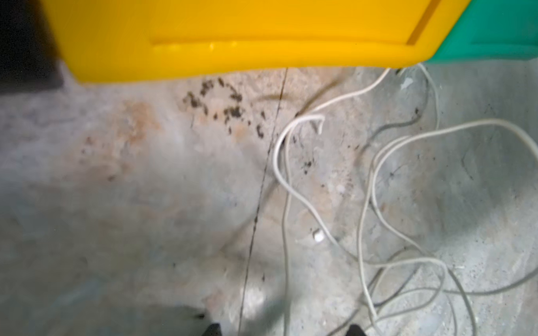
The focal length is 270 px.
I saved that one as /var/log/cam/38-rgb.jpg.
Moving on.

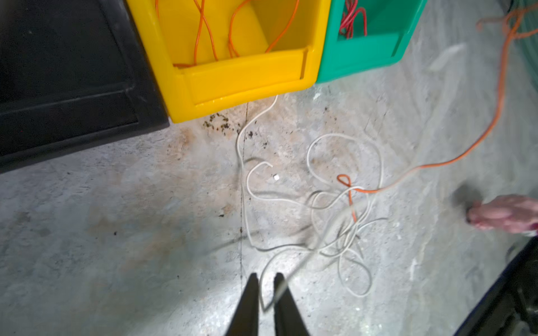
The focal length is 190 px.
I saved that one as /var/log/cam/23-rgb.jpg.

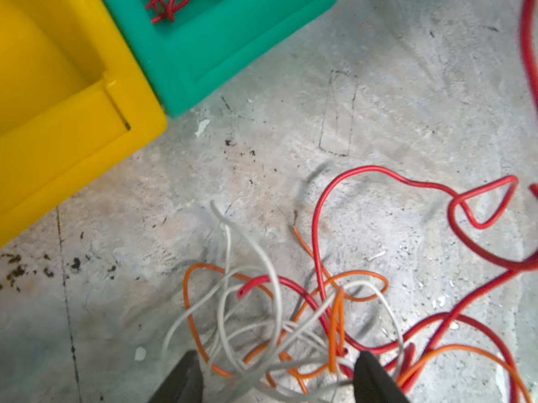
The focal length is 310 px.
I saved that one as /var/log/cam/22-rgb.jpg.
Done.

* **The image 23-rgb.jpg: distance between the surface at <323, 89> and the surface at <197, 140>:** 140 mm.
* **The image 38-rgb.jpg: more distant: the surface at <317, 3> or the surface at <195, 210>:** The surface at <195, 210>.
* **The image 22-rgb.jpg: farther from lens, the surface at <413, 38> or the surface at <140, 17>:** The surface at <413, 38>.
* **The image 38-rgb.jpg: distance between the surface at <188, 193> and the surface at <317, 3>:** 67 mm.
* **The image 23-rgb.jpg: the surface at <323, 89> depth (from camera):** 203 mm.
